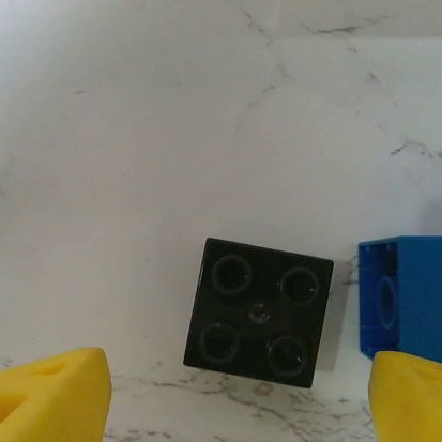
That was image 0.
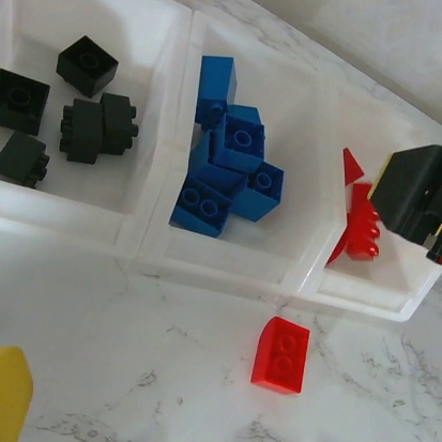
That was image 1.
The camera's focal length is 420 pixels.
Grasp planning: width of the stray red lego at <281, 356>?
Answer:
1.5 inches
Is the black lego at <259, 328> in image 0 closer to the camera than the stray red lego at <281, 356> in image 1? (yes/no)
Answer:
yes
